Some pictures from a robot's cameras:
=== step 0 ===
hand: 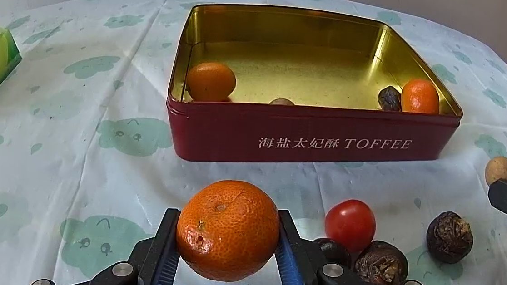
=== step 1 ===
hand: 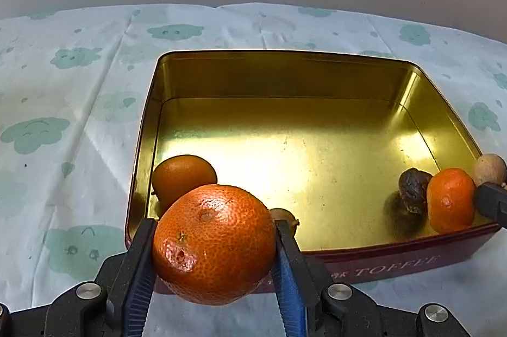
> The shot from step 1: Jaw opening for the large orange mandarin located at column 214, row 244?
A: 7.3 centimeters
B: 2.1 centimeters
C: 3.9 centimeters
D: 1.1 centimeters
C: 3.9 centimeters
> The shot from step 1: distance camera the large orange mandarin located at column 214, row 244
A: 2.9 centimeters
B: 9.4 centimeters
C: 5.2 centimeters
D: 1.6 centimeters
B: 9.4 centimeters
